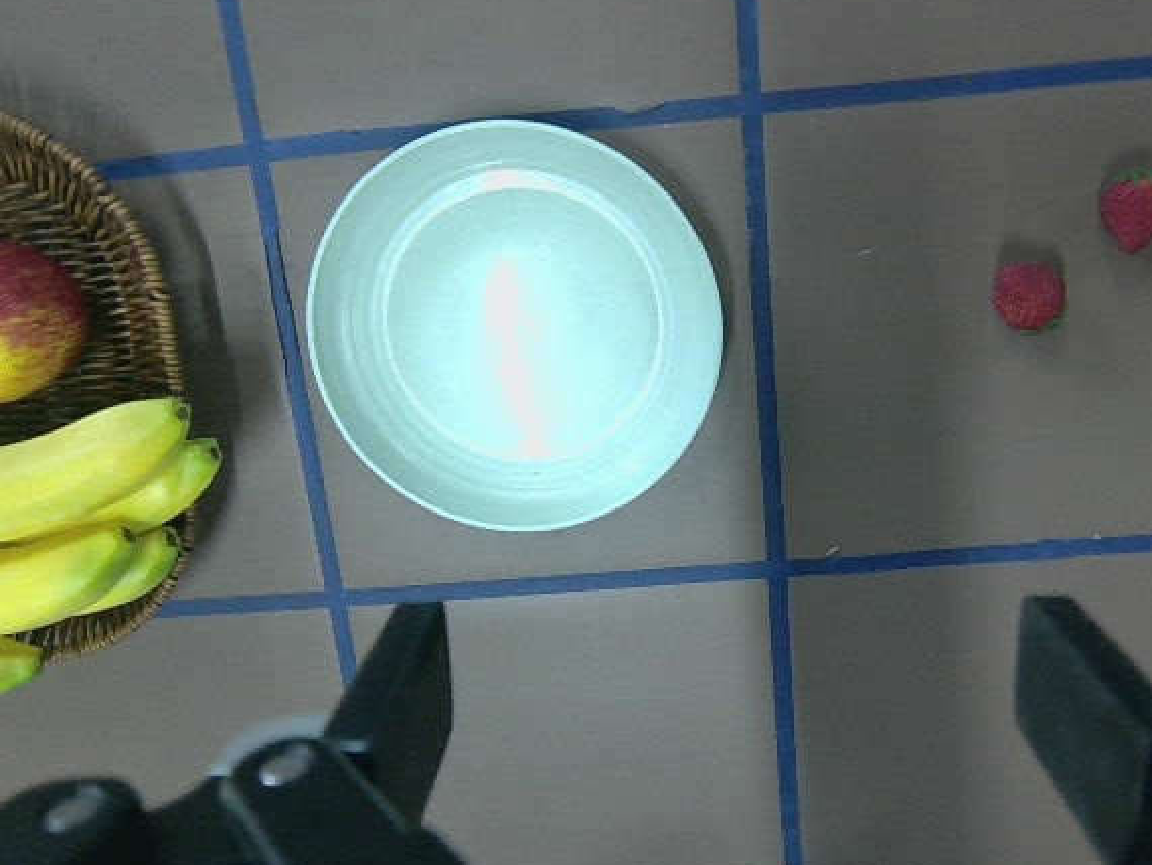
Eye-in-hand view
If this photo were printed and then turned round through a half circle, which side would the strawberry at 1136,203 be on, left or right?
a. left
b. right

a. left

To photograph it on a seamless paper sweep, which of the plate at 515,325 or the strawberry at 1136,203 would need the longer sheet?
a. the strawberry
b. the plate

b. the plate

